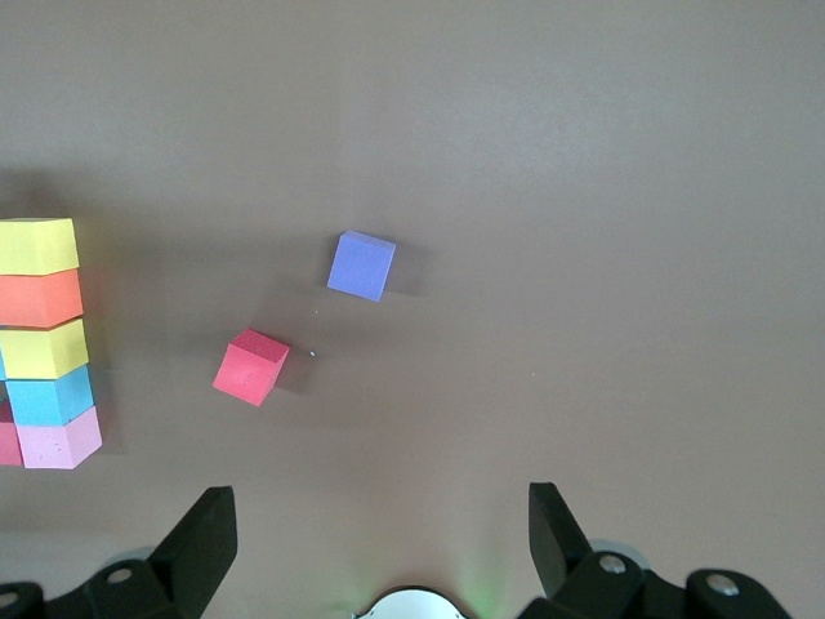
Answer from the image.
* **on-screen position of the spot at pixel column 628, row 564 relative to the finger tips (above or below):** Below.
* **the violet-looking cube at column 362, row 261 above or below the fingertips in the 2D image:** Above.
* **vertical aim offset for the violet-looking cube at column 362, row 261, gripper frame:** Up: 7.0 cm.
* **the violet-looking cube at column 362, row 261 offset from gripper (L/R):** Left: 4.3 cm.
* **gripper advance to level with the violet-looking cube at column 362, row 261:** 39.4 cm.
